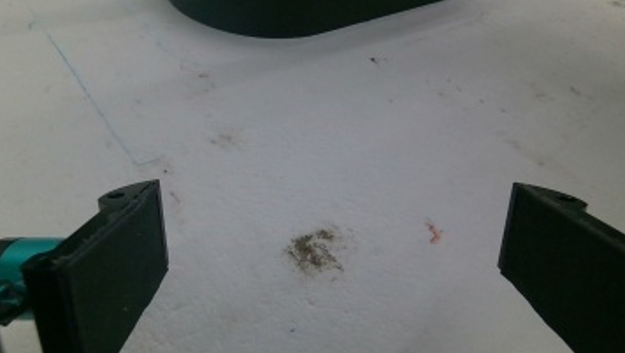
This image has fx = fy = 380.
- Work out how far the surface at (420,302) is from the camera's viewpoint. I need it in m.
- 0.150 meters
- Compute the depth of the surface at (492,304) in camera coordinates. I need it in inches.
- 6.1 inches
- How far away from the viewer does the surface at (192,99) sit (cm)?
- 20.8 centimeters
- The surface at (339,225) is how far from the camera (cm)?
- 16.8 centimeters
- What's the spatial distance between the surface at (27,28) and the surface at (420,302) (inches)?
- 10.6 inches
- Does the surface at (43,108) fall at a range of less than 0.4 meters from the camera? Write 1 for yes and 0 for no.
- 1
